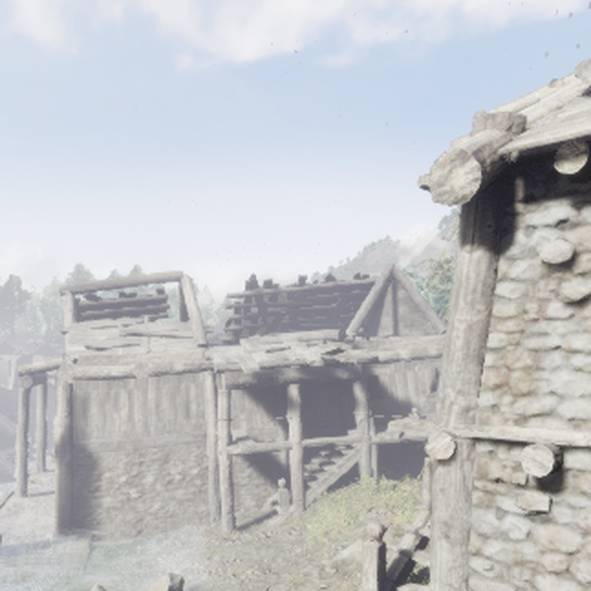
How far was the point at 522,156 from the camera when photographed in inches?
258

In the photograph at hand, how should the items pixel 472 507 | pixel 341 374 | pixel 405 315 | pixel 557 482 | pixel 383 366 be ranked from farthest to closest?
pixel 405 315 → pixel 383 366 → pixel 341 374 → pixel 472 507 → pixel 557 482

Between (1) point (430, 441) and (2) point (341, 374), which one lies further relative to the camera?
(2) point (341, 374)

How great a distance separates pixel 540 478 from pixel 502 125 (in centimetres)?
374

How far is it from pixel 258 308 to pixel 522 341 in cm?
2069

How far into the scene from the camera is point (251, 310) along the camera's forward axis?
1064 inches

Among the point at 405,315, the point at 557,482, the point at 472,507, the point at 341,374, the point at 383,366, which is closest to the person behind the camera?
the point at 557,482

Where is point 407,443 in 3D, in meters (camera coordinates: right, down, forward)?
(4.03, 5.50, 21.13)

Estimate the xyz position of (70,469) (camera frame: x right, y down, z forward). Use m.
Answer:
(-7.47, 5.79, 18.21)

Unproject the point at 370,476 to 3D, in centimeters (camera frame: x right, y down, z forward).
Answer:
(237, 585, 1824)

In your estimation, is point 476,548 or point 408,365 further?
point 408,365

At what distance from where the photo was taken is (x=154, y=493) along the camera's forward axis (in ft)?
62.3

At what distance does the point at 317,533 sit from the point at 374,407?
7431mm

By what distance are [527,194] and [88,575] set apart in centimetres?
1481

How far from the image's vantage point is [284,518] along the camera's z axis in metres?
17.8

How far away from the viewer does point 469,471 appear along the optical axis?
638 centimetres

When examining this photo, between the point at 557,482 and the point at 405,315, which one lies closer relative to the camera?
the point at 557,482

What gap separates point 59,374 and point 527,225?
16.3 meters

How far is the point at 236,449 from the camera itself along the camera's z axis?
17320 mm

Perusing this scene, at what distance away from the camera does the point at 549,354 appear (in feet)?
20.3

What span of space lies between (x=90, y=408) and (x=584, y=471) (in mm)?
16483

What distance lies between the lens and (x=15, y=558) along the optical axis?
1528cm

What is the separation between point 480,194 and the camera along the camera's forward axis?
6780 millimetres
